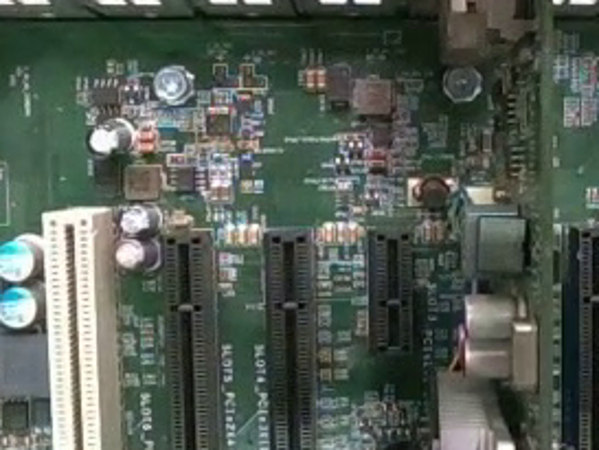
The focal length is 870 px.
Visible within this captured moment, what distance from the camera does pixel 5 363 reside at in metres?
0.183

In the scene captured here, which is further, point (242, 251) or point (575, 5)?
point (242, 251)

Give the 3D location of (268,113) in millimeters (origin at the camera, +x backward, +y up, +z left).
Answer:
(-180, 23, 6)

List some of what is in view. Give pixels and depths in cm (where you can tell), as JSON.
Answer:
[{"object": "motherboard", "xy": [288, 119], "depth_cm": 17.9}, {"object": "gpu", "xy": [483, 407]}]

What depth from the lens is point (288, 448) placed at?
182 mm

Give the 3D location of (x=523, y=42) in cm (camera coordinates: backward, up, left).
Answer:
(-12.3, 2.7, -3.3)

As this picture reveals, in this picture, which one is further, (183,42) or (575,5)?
(183,42)

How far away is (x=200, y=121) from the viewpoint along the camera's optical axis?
0.594 ft

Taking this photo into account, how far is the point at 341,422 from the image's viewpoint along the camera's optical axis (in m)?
0.182

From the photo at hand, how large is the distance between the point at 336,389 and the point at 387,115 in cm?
5.8

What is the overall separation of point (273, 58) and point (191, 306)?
0.173ft

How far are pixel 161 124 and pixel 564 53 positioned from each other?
84 millimetres

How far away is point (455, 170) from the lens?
0.580 feet

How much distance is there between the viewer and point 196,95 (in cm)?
18.1

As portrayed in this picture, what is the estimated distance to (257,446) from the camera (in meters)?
0.184

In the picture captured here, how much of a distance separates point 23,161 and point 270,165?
0.050 m

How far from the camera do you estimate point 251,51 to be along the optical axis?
7.05 inches
